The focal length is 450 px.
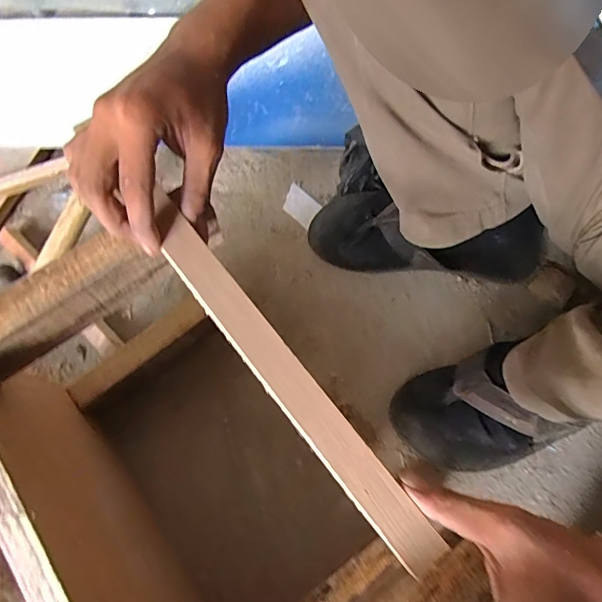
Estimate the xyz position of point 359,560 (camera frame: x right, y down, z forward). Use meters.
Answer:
(0.052, 0.232, 0.400)

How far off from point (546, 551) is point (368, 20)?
318 millimetres

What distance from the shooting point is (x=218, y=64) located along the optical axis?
11.96 inches

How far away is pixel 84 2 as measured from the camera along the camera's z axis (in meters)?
0.67

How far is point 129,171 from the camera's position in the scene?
26.8cm

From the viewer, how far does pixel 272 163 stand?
2.034 feet

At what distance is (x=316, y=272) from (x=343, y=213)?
0.268 ft

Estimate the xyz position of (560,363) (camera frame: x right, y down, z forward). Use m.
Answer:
(0.190, 0.046, 0.329)

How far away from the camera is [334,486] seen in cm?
47.0

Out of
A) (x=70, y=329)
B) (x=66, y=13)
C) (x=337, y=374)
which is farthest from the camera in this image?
(x=66, y=13)

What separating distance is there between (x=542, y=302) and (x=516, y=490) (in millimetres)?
219

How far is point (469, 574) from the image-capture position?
0.793ft

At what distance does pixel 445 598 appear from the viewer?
23.8 cm

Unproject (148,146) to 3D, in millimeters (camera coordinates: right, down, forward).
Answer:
(-91, -92, 267)

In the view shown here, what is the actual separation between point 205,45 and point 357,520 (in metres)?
0.44

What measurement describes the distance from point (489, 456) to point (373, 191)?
1.105ft

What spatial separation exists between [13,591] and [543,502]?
0.54m

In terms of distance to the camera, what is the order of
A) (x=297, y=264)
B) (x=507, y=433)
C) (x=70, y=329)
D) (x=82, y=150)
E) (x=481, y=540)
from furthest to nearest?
(x=297, y=264), (x=507, y=433), (x=70, y=329), (x=82, y=150), (x=481, y=540)

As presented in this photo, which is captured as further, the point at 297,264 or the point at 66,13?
the point at 66,13

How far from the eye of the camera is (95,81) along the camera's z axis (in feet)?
2.44

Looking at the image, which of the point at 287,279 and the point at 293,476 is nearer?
the point at 293,476

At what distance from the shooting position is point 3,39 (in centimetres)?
64.2
